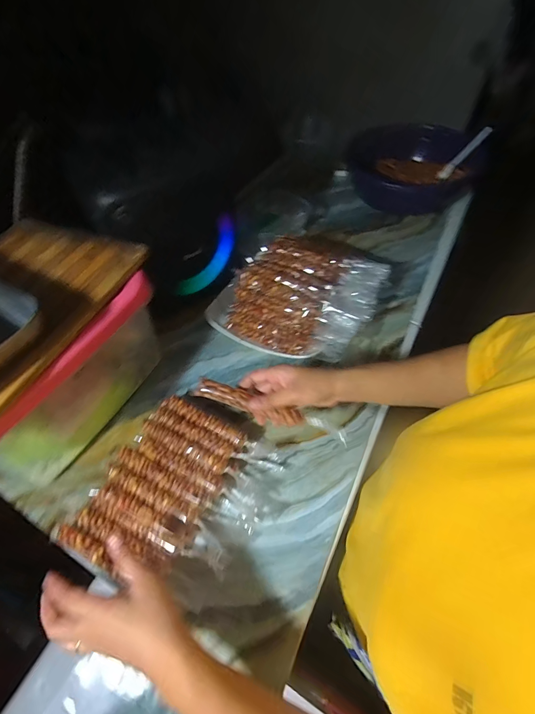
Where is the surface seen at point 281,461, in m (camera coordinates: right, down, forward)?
(0.021, 0.157, 0.487)

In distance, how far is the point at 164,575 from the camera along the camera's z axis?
0.396m

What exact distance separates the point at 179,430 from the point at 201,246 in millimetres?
357

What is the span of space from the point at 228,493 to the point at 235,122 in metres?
1.130

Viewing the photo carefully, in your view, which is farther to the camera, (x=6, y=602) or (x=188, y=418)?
(x=6, y=602)

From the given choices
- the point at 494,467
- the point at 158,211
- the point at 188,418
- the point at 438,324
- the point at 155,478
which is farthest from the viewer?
the point at 438,324

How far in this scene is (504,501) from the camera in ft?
0.678

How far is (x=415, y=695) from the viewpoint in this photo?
214 mm

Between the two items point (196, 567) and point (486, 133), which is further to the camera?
point (486, 133)

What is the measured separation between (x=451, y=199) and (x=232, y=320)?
64.4cm

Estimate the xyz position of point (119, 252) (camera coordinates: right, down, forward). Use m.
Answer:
(-0.213, -0.150, 0.464)

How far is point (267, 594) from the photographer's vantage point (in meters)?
0.392

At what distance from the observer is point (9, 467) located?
434mm

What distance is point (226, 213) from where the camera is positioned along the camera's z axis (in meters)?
0.603

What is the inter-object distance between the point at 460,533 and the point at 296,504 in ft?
0.856

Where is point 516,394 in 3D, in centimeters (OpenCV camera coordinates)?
(18.3, 2.8, 23.6)

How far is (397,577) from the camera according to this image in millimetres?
260

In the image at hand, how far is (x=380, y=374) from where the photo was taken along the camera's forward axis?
0.406 metres

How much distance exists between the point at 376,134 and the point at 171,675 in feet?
4.183

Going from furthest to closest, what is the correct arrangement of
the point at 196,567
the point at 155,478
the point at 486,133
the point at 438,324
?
the point at 438,324, the point at 486,133, the point at 155,478, the point at 196,567

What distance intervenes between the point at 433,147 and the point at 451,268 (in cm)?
37.9

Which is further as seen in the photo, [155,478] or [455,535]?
[155,478]

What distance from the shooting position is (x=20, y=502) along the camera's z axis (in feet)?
1.526
